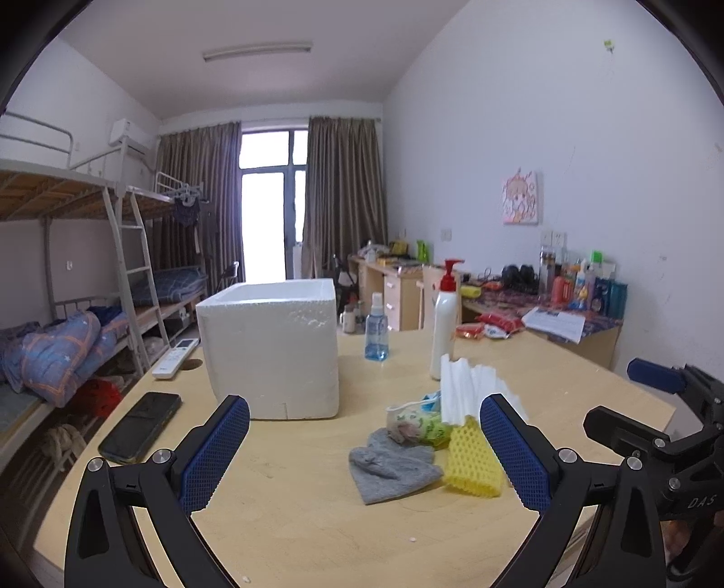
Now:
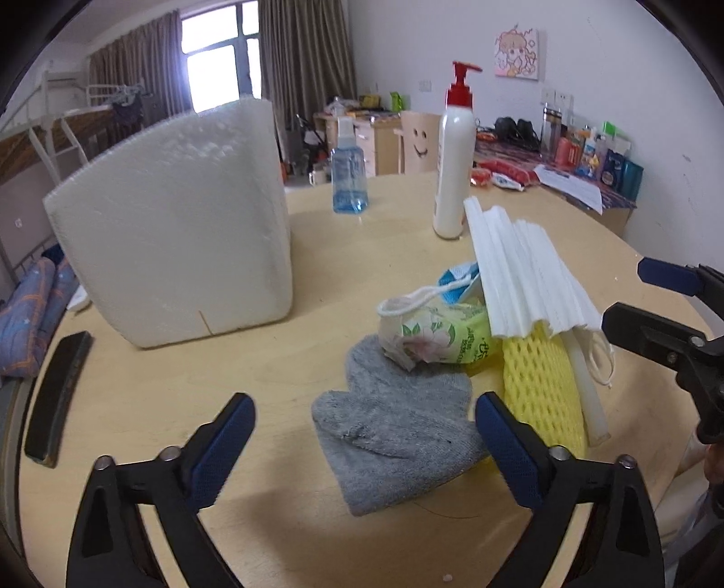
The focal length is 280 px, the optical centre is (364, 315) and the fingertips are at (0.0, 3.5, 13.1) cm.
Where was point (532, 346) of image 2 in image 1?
[467, 431]
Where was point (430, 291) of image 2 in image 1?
[413, 402]
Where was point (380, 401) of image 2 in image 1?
[384, 452]
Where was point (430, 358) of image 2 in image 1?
[410, 434]
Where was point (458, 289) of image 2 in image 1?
[430, 404]
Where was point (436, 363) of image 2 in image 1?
[414, 438]
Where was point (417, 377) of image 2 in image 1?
[405, 448]
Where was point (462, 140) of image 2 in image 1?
[448, 315]
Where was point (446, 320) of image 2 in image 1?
[419, 416]
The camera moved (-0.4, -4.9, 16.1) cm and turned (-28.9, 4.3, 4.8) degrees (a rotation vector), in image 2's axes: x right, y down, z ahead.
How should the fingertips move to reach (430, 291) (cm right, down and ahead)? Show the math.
Match in image 1: (413, 402)
Lens distortion: too large to triangulate
Estimated depth ≈ 15.4 cm
Right of the camera = (x − centre x) × depth / focal length = (430 − 364) × 15.4 / 280 = 3.6 cm
Down from the camera = (y − centre y) × depth / focal length = (291 − 315) × 15.4 / 280 = -1.3 cm
From the fingertips = (right, down, depth) − fingertips = (3.6, -1.3, 15.4) − (0.0, 3.5, 13.1) = (3.6, -4.8, 2.3) cm
Between the fingers? no
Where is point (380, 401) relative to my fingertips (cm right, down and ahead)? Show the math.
Match in image 1: (384, 452)
Lens distortion: too large to triangulate
Estimated depth ≈ 13.9 cm
Right of the camera = (x − centre x) × depth / focal length = (380 − 364) × 13.9 / 280 = 0.8 cm
Down from the camera = (y − centre y) × depth / focal length = (401 − 315) × 13.9 / 280 = 4.3 cm
From the fingertips = (right, down, depth) − fingertips = (0.8, 4.3, 13.9) − (0.0, 3.5, 13.1) = (0.8, 0.8, 0.8) cm
Between the fingers? maybe
